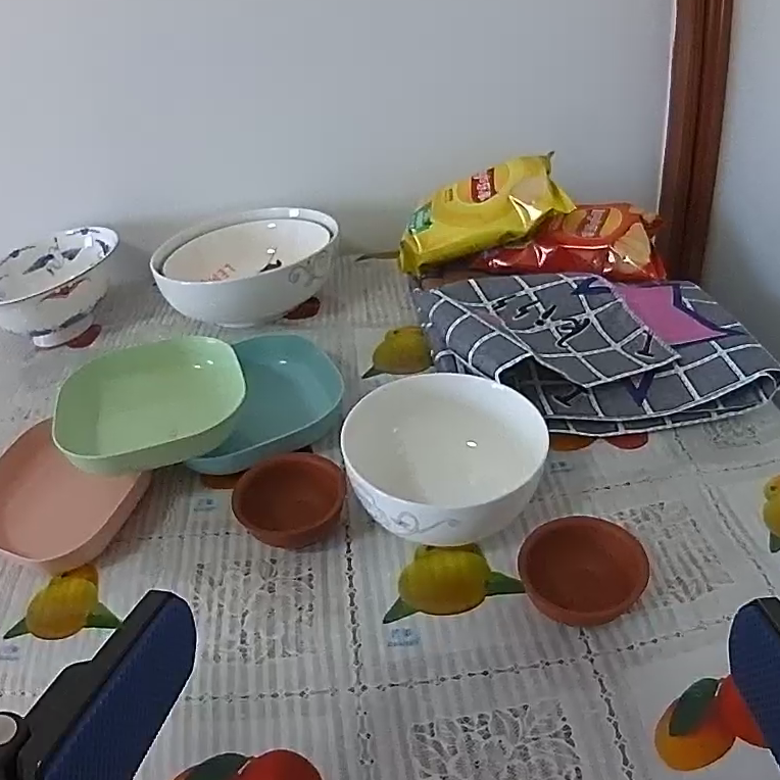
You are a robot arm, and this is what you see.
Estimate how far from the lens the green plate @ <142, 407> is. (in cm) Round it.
43

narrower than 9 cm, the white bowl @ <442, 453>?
no

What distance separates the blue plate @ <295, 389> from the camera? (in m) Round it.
0.49

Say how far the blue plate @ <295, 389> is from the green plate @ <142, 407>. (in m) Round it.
0.12

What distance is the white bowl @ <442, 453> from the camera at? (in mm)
411

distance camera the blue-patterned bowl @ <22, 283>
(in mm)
590

